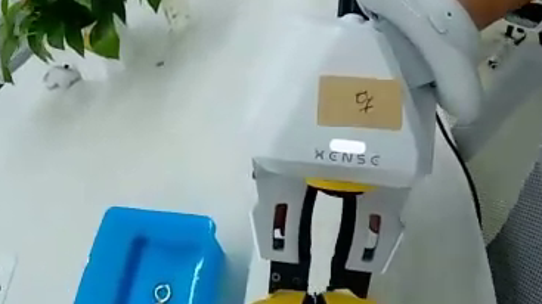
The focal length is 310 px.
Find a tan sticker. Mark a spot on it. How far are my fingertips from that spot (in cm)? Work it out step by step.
Where the fingertips would meet: pixel (320, 299), depth ≈ 11.6 cm
Tan sticker: pixel (362, 102), depth ≈ 9.1 cm
Ahead = object depth − fingertip depth = 9.1 − 11.6 = -2.5 cm
Right of the fingertips ≈ 1.2 cm
Down from the fingertips ≈ -7.4 cm
Distance = √(ahead² + right² + down²) = √((-2.5)² + 1.2² + (-7.4)²) = 7.9 cm
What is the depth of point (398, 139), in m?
0.091
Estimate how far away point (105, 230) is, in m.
0.243
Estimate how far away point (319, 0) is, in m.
0.697
